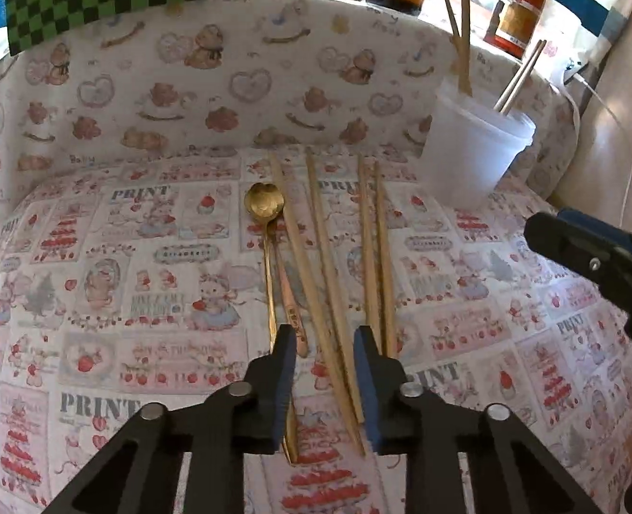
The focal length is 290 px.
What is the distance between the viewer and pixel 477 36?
275mm

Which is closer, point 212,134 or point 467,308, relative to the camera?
point 467,308

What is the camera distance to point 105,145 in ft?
0.675

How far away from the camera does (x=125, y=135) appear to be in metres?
0.207

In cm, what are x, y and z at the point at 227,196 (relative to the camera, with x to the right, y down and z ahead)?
(-6.7, -4.6, 21.4)

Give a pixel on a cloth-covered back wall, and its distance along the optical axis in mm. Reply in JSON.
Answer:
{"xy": [228, 96], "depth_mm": 211}

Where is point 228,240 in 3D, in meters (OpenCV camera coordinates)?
(-0.058, -0.011, 0.187)

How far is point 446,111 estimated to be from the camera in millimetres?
200

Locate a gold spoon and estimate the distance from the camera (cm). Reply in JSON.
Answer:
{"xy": [264, 220], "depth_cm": 19.7}

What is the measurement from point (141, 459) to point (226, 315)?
0.358 ft

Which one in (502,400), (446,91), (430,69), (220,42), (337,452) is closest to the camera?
(337,452)

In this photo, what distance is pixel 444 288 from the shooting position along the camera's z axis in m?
0.188

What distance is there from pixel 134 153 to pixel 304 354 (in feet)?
0.777

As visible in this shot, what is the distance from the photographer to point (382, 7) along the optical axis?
18.6cm

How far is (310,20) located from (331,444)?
0.281m

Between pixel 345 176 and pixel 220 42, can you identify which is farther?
pixel 345 176

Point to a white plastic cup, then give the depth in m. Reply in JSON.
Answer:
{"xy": [478, 149], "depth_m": 0.197}

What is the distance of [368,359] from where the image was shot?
9.1 cm

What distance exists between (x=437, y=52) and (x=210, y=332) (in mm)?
300

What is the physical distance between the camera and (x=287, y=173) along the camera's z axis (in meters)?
0.243
